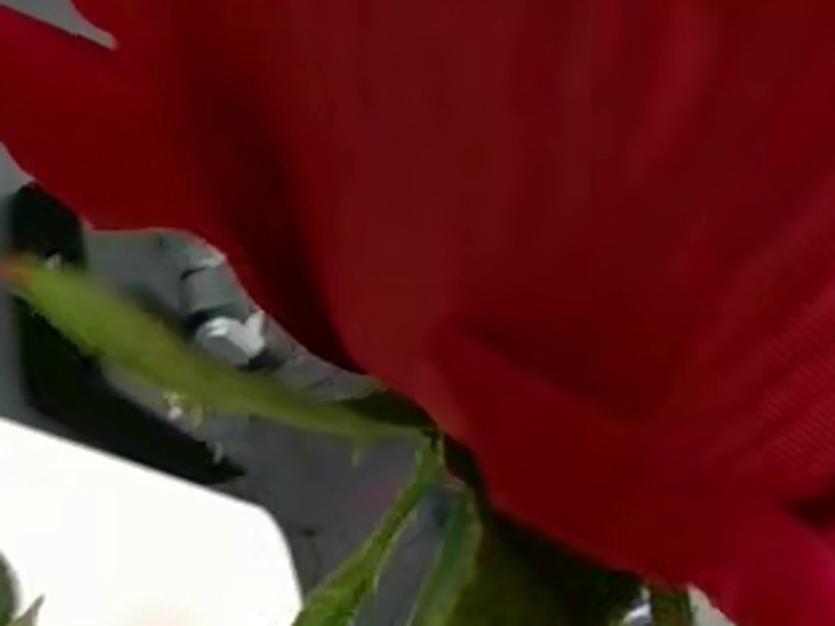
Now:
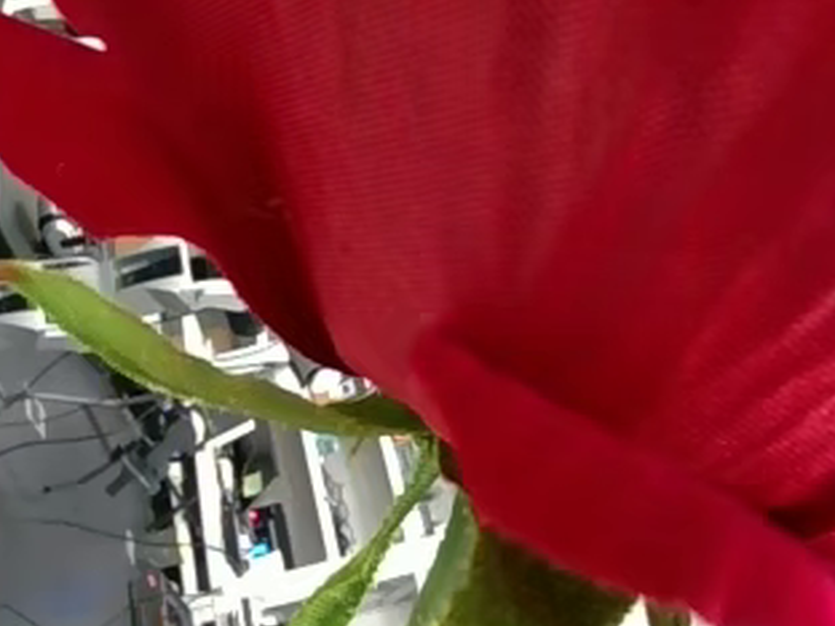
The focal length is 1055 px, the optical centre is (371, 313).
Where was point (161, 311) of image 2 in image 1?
hidden
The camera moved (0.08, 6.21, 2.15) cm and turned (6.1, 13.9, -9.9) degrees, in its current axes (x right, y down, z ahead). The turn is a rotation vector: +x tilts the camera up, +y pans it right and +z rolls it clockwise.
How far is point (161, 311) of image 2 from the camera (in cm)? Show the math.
Match in image 1: hidden, so can't triangulate
Estimated depth ≈ 231.8 cm
